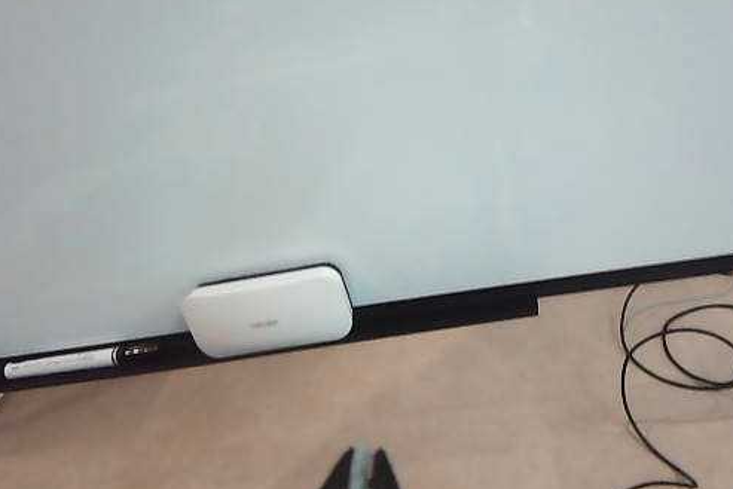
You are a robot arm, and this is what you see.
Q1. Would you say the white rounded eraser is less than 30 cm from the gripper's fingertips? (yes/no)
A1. No

